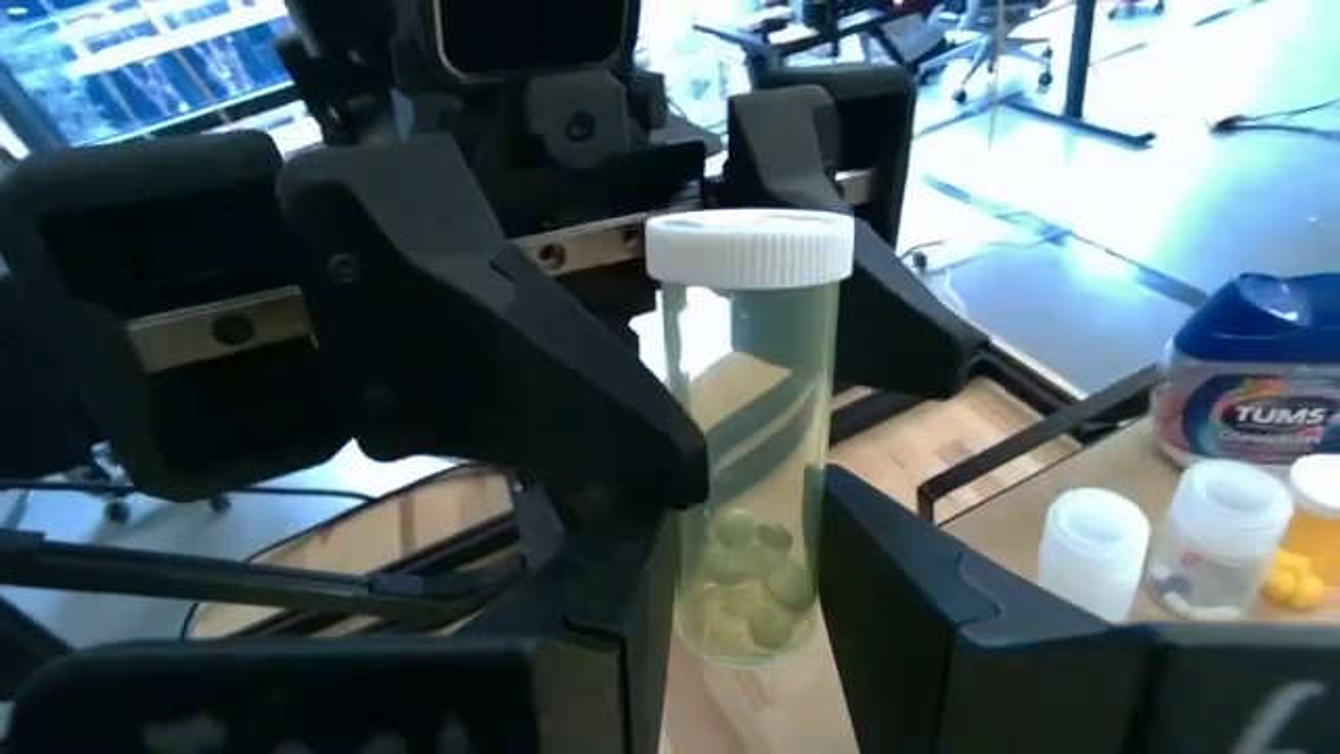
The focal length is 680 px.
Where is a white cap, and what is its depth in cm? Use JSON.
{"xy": [727, 250], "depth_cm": 8.1}
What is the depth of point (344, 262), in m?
0.101
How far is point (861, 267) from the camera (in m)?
0.102
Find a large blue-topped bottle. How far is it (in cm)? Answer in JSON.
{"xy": [1248, 390], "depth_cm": 27.4}
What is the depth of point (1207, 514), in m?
0.234
